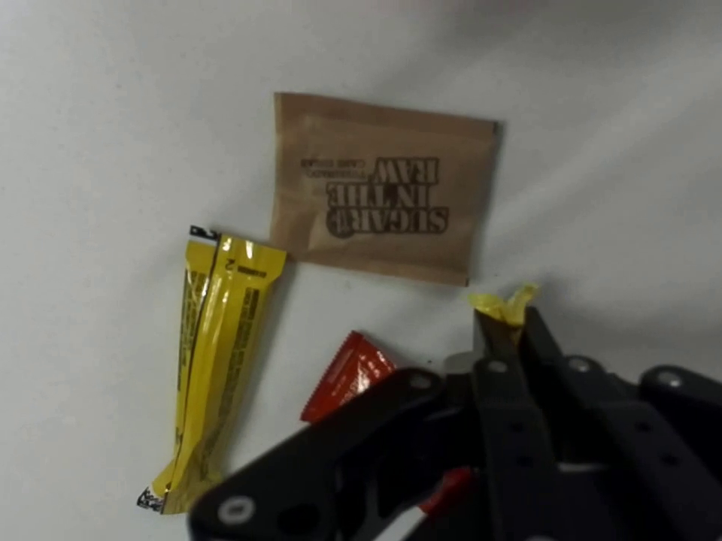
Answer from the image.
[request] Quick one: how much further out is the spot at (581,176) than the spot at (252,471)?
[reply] Looks like 6.7 centimetres.
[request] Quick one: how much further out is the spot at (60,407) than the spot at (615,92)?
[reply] Looks like 5.3 centimetres.
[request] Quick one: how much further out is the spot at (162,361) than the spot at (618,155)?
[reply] Looks like 3.7 centimetres.
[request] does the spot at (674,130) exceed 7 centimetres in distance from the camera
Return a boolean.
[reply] True
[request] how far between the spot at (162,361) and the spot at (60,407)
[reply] It comes to 4.3 centimetres.
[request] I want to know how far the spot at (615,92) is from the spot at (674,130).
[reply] They're about 2.1 centimetres apart.
